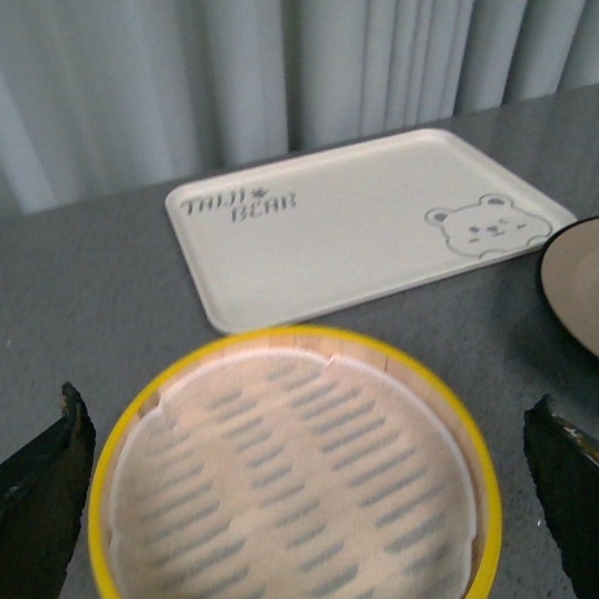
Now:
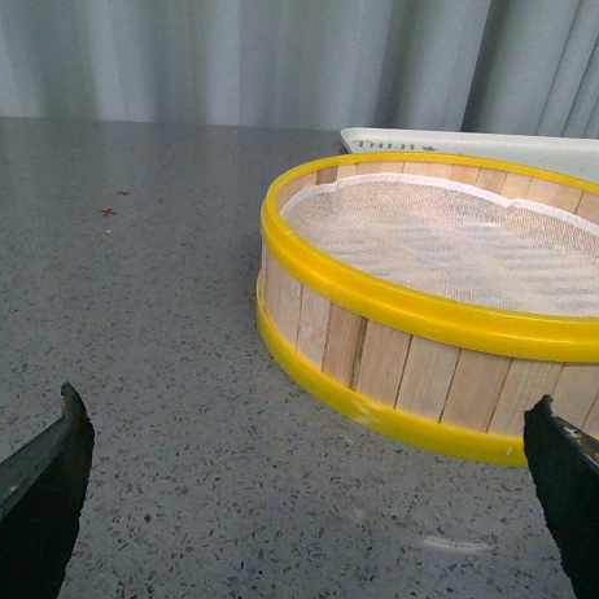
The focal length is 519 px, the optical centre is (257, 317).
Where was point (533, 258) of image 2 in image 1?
[357, 436]
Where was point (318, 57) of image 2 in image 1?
[118, 116]
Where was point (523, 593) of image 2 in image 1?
out of view
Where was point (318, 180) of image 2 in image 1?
[142, 414]
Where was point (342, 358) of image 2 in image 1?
out of view
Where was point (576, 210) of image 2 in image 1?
[386, 368]
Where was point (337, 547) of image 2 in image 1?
out of view
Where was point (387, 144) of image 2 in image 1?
[216, 199]
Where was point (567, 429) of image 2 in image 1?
on the gripper
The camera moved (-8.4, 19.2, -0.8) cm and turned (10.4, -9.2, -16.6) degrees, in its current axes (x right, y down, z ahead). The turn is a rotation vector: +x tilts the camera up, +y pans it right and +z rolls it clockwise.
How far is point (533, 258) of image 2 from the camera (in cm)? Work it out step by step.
In image 1: (357, 436)
Lens distortion: small
With the camera's turn undone = (357, 436) rotated by (-10.4, 9.2, 16.6) degrees = (398, 587)
Shift in y = 587 − 258 = 329 px
Pixels from centre = 587 − 317 = 270 px
Depth = (focal length × move down − pixels from centre × move ahead) ÷ shift = (519 × 19.2 − 270 × (-0.8)) ÷ 329 = (9964.8 − (-216)) ÷ 329 = 10180.8 ÷ 329 = 30.9 cm
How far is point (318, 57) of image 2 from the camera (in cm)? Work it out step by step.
In image 1: (118, 116)
Lens distortion: small
With the camera's turn undone = (118, 116) rotated by (-10.4, 9.2, 16.6) degrees = (253, 203)
Shift in y = 203 − 57 = 146 px
Pixels from centre = 203 − 317 = -114 px
Depth = (focal length × move down − pixels from centre × move ahead) ÷ shift = (519 × 19.2 − (-114) × (-0.8)) ÷ 146 = (9964.8 − 91.2) ÷ 146 = 9873.6 ÷ 146 = 67.6 cm
